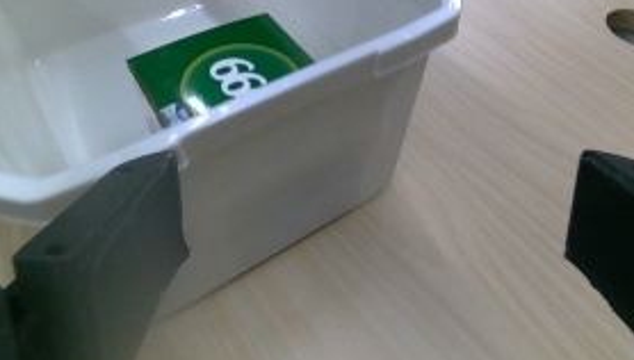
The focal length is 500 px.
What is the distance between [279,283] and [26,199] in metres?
0.143

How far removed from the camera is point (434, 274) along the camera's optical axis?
255mm

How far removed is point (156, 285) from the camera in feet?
0.287

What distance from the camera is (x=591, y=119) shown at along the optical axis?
31.4cm

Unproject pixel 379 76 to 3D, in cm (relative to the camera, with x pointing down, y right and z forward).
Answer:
(-3.7, 2.2, 17.5)

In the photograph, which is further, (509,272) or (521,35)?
(521,35)

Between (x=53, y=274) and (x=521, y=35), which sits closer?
(x=53, y=274)

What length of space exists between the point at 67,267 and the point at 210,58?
0.176m

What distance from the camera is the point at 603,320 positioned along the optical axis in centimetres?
24.1

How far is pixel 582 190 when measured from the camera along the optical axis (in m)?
0.092

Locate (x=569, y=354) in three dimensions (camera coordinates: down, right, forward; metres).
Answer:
(0.081, 0.117, 0.232)

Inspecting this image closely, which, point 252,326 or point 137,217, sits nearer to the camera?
point 137,217

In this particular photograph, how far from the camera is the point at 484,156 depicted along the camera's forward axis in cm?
29.7

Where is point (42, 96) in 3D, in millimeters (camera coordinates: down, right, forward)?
(-53, -173, 314)

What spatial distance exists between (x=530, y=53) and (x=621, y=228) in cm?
30.6

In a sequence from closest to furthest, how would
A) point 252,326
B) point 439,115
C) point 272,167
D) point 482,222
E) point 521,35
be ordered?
1. point 272,167
2. point 252,326
3. point 482,222
4. point 439,115
5. point 521,35

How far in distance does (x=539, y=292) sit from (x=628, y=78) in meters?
0.189

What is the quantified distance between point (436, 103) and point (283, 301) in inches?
6.42

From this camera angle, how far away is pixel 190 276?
8.68 inches

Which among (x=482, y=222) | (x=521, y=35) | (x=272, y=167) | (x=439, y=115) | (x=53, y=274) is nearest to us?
(x=53, y=274)

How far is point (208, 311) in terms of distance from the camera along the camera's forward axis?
24.4 cm

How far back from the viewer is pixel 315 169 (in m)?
0.213
